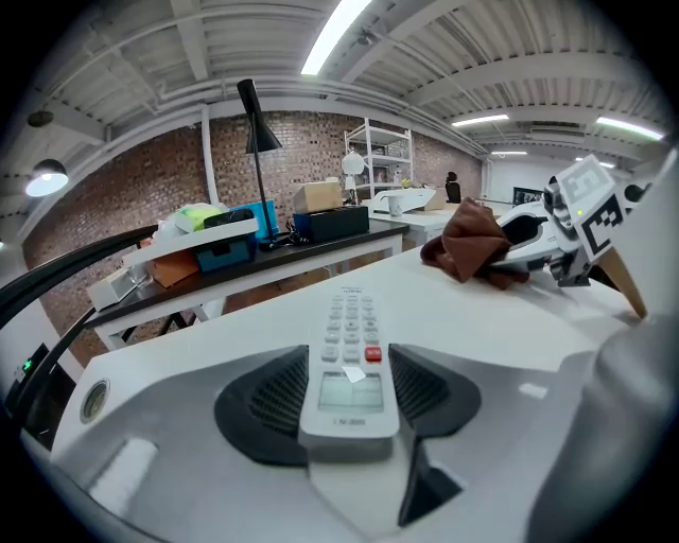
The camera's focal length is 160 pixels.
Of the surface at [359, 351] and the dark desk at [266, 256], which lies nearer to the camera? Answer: For the surface at [359, 351] versus the dark desk at [266, 256], closer to the camera is the surface at [359, 351].
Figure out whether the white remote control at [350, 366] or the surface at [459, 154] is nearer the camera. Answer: Of the surface at [459, 154] and the white remote control at [350, 366], the one in front from the camera's view is the white remote control at [350, 366].
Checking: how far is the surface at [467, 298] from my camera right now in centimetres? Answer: The surface at [467, 298] has a depth from the camera of 15.8 cm.
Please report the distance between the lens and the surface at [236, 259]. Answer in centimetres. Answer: The camera is separated from the surface at [236, 259] by 36.5 cm.
